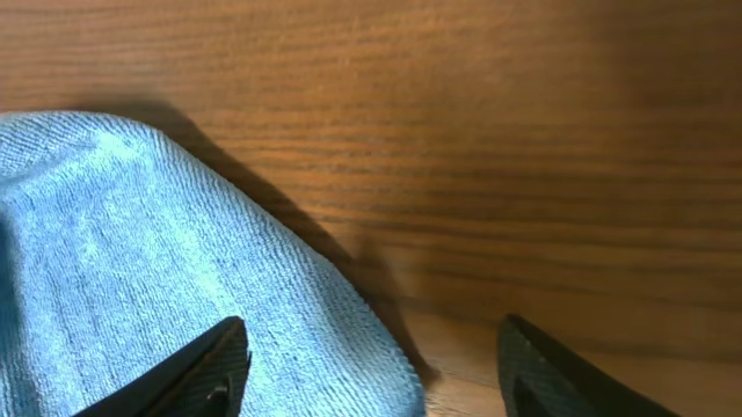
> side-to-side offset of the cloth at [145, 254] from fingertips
Left 3.8 inches
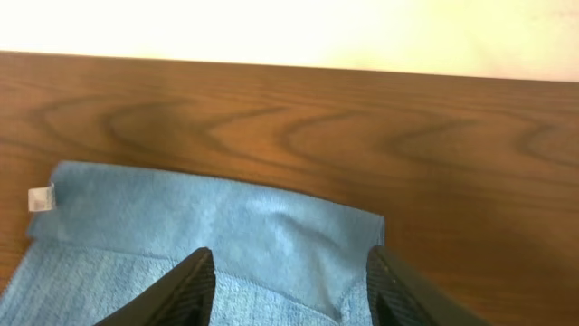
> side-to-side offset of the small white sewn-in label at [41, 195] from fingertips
Left 9.5 inches
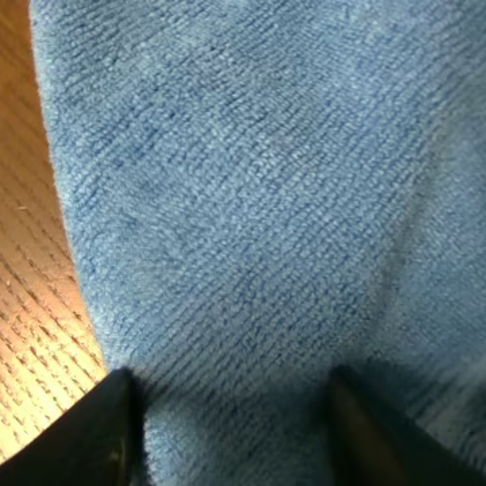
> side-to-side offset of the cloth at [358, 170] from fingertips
Right 1.1 inches
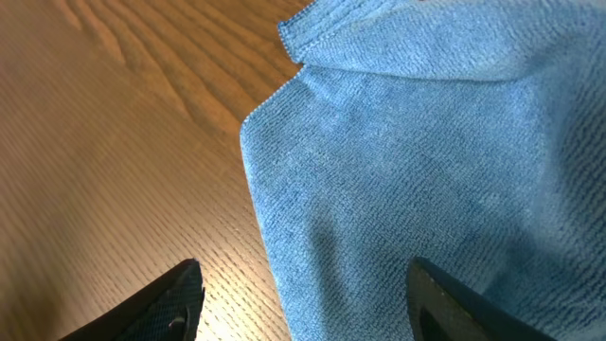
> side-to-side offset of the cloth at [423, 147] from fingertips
Right 2.4 inches
